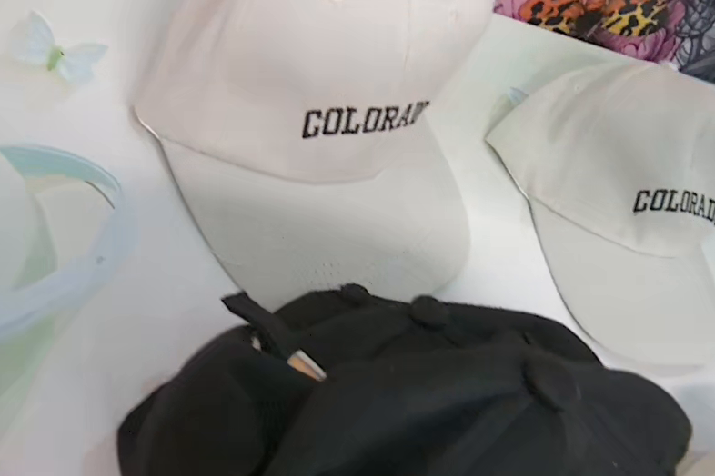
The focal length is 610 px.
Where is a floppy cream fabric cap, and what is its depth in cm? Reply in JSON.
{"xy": [328, 24], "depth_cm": 29.1}
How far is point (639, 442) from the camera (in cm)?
19.8
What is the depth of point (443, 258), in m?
0.377
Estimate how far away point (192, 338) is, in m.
0.295
